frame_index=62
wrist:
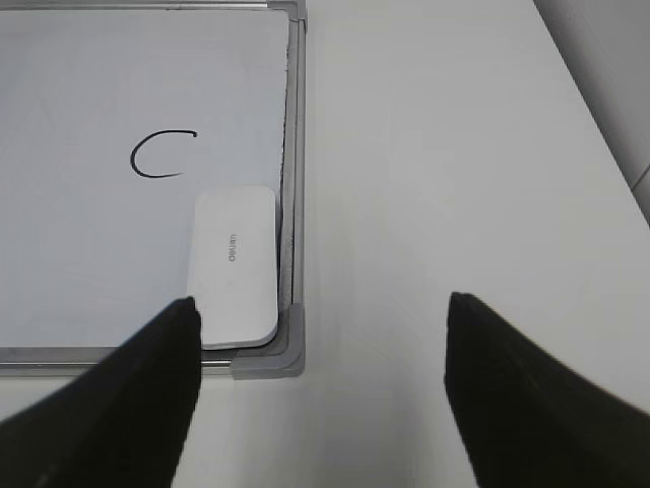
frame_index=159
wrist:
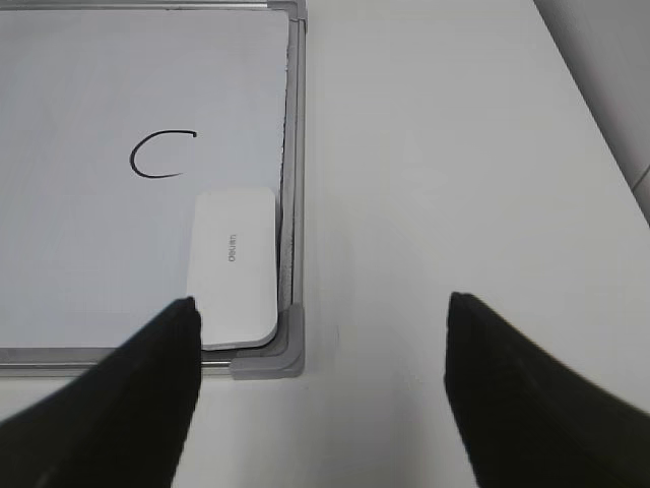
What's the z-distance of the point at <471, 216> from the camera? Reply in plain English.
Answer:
The distance between the lens and the point at <471, 216> is 0.417 meters.
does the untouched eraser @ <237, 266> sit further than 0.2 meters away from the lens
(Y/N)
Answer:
Y
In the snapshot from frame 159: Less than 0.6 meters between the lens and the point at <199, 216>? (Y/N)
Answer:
Y
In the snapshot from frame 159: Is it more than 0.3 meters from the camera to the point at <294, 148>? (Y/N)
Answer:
Y
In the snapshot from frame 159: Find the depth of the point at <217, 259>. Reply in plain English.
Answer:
The point at <217, 259> sits 0.358 meters from the camera.
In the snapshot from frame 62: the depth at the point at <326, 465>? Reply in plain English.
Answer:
Judging by eye, the point at <326, 465> is 0.302 meters from the camera.
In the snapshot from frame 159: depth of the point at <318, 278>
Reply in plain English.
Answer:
From the lens, the point at <318, 278> is about 0.380 meters away.
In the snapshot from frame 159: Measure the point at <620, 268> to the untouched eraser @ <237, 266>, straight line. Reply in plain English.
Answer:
The point at <620, 268> and the untouched eraser @ <237, 266> are 0.291 meters apart.
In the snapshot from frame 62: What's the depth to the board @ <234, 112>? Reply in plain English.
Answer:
The camera is separated from the board @ <234, 112> by 0.480 meters.
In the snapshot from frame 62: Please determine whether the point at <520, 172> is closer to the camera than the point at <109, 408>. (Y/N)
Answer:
N
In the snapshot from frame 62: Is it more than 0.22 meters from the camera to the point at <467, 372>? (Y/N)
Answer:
N
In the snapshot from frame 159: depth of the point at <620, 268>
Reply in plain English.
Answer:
The camera depth at the point at <620, 268> is 0.387 meters.
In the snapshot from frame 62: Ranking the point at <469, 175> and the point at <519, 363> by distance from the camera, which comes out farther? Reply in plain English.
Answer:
Of the point at <469, 175> and the point at <519, 363>, the more distant from the viewpoint is the point at <469, 175>.
